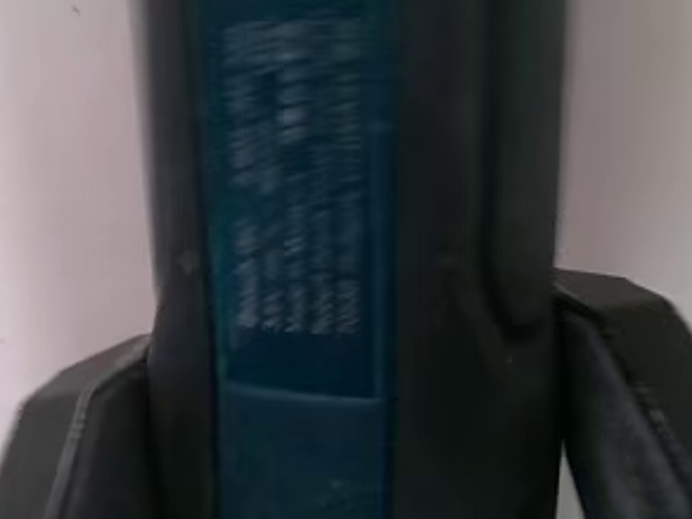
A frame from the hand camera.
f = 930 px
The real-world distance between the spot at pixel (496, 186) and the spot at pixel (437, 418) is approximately 1.8 centimetres.
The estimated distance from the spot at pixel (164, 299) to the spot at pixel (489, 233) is 2.7 centimetres.
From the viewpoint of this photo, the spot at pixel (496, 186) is 7.1 centimetres away.
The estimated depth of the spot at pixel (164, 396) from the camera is 7.8 centimetres.
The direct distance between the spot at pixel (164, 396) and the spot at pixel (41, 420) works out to 1.0 centimetres.
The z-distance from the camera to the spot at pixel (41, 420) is 7.5 centimetres.
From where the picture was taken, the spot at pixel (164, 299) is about 7.7 centimetres away.
